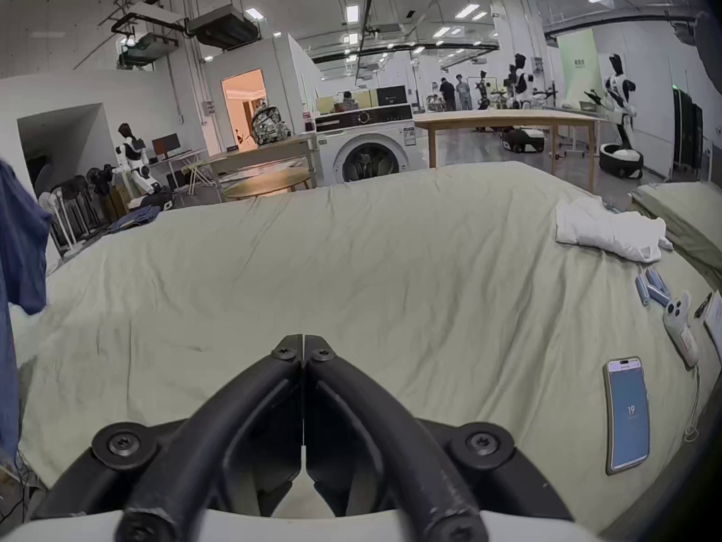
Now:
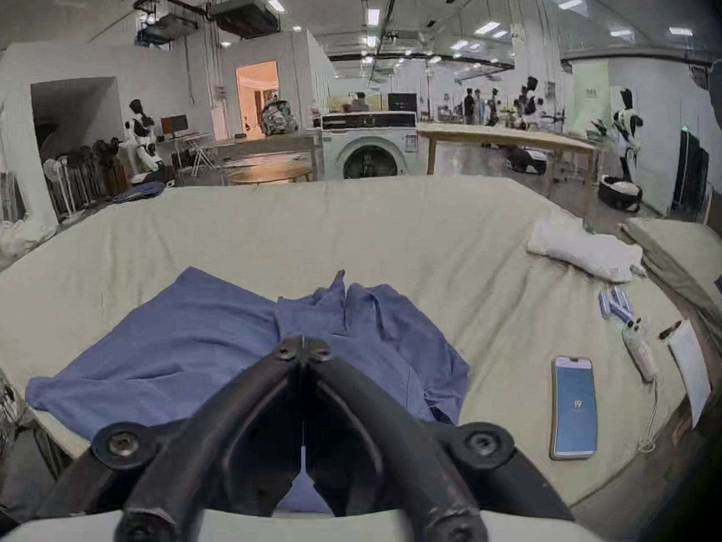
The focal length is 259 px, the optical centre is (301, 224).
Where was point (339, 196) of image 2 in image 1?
[343, 200]
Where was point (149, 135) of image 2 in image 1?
[142, 158]
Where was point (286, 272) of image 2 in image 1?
[297, 298]
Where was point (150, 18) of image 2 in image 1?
[130, 41]
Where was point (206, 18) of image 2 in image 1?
[186, 34]
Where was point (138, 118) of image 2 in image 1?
[128, 142]
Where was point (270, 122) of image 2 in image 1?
[261, 131]
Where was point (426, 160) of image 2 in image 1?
[427, 152]
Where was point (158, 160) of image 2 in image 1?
[154, 182]
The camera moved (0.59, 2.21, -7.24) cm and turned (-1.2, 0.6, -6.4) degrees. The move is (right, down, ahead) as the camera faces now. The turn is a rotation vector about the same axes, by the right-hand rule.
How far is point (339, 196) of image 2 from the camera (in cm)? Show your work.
Same point in image 1: (343, 200)
Lens distortion: small
Corrected for the turn = (343, 200) rotated by (1.2, -0.6, 6.4) degrees = (343, 199)
Parallax in x = 343 - 339 = 4 px, too small to triangulate
Depth ≈ 91.2 cm
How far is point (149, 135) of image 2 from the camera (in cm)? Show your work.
Same point in image 1: (142, 158)
Lens distortion: too large to triangulate
Depth ≈ 355.7 cm
